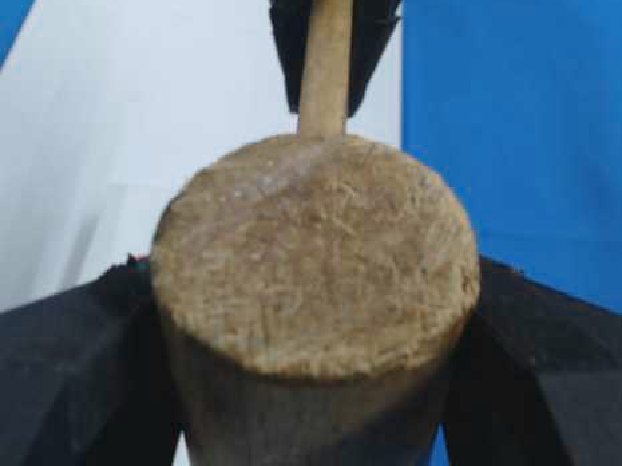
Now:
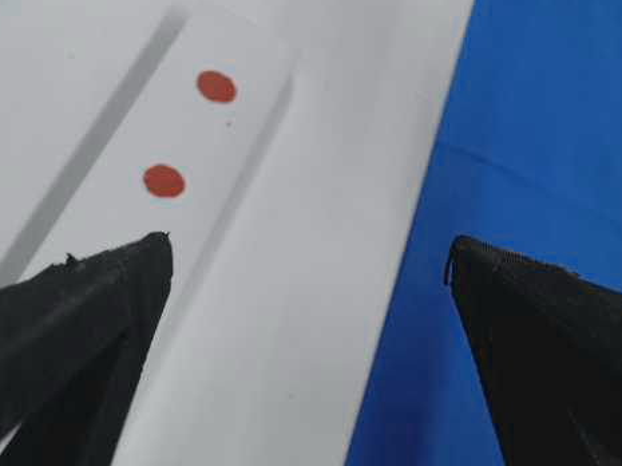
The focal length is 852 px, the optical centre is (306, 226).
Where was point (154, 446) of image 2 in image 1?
out of view
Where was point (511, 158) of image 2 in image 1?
[491, 215]
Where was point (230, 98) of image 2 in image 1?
hidden
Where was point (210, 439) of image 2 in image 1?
out of view
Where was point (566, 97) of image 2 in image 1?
[531, 126]
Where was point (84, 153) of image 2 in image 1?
hidden
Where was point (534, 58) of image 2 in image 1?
[485, 99]
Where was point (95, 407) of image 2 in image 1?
on the gripper
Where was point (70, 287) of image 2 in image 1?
on the gripper
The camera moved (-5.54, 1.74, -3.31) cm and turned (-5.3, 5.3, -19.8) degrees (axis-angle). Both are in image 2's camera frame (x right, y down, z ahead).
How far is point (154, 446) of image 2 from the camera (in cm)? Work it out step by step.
Same point in image 1: out of view, so can't triangulate
Depth ≈ 31.7 cm
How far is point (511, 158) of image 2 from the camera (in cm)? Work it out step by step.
Same point in image 1: (491, 215)
Lens distortion: small
Corrected for the turn = (491, 215) rotated by (5.3, -5.3, 19.8) degrees = (418, 187)
Parallax in x = 418 − 511 = -93 px
Pixels from centre = 418 − 306 = 112 px
Depth = (focal length × move right − pixels from centre × move ahead) ÷ parallax = (852 × (-5.54) − 112 × (-3.31)) ÷ (-93) = (-4720.08 − (-370.72)) ÷ (-93) = -4349.36 ÷ (-93) = 46.8 cm
